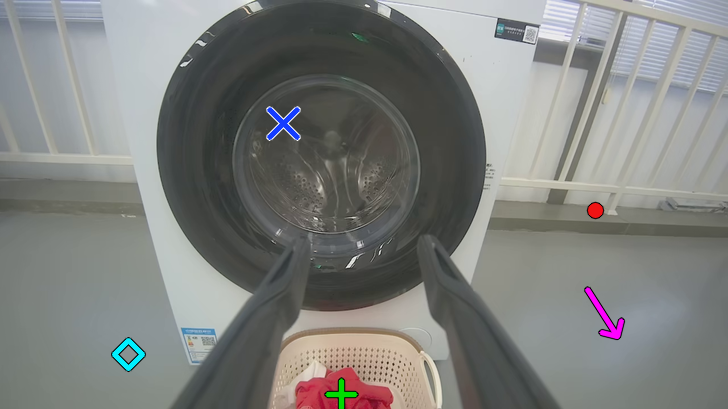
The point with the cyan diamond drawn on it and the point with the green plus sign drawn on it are fifty-four centimetres apart.
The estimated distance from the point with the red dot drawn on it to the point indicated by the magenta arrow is ninety-nine centimetres.
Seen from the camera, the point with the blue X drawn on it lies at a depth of forty-two centimetres.
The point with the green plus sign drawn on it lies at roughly forty-two centimetres from the camera.
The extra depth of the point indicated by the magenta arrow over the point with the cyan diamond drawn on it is fifteen centimetres.
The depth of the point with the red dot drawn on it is one hundred forty-nine centimetres.
